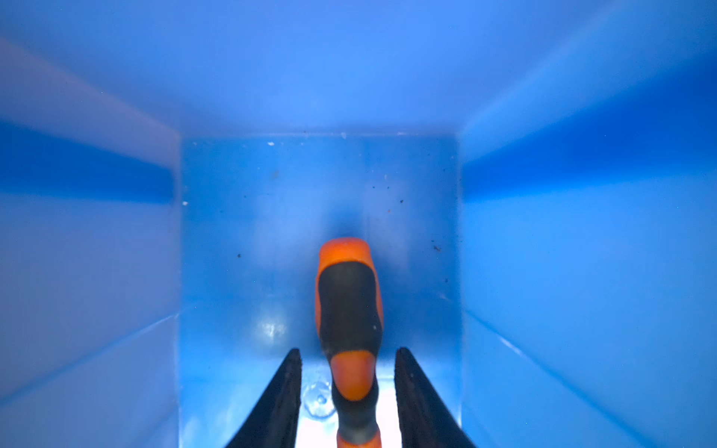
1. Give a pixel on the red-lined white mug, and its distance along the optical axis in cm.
not in frame
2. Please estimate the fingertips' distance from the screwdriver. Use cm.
2.4
